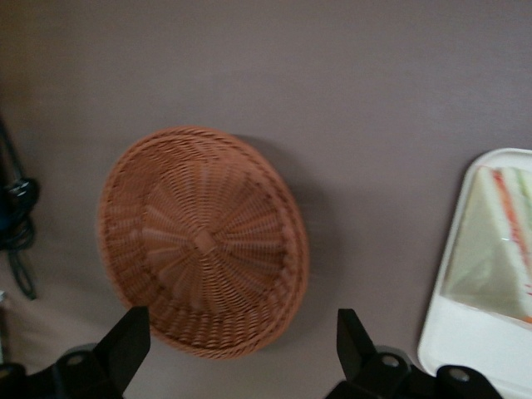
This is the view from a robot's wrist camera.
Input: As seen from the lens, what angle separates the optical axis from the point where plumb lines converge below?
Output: 22 degrees
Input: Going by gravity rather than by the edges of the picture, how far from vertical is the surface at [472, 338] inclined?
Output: 88 degrees
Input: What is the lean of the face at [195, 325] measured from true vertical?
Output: 29 degrees
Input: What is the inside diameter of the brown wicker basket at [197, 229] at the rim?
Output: 10.8 in
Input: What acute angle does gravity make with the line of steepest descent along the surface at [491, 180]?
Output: 85 degrees
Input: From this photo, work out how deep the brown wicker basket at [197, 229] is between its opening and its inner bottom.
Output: 1.7 in
